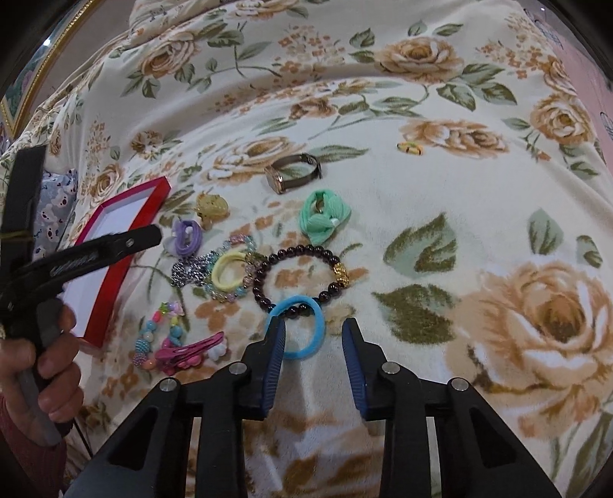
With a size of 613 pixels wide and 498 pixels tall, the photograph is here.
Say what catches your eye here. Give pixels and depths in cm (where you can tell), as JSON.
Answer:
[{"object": "yellow hair tie", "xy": [229, 271]}, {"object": "silver chain", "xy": [188, 271]}, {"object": "purple hair tie", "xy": [188, 236]}, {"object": "dark bead bracelet", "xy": [296, 273]}, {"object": "blue hair tie", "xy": [296, 330]}, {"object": "watch", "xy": [292, 175], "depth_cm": 24.5}]

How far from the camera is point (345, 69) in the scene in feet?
1.18

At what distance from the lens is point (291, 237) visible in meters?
0.19

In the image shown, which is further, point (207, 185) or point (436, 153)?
point (207, 185)

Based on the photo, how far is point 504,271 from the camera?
4.92 inches

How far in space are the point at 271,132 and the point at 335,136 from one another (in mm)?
116

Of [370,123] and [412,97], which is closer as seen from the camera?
[370,123]

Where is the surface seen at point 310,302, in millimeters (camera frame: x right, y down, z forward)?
(0, 24, 143)

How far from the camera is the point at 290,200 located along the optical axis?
0.723 feet

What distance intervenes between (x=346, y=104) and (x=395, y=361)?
39.5 cm

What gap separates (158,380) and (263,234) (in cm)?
15.1

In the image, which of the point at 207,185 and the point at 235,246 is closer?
the point at 235,246

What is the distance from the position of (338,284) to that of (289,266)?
4.3 cm

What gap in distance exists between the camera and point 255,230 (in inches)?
8.26

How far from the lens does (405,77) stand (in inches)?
13.49

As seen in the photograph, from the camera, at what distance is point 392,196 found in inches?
7.50

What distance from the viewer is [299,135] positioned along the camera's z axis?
11.90 inches

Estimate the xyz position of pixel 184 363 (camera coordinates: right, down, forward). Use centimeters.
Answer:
(-8.7, 6.9, 13.5)
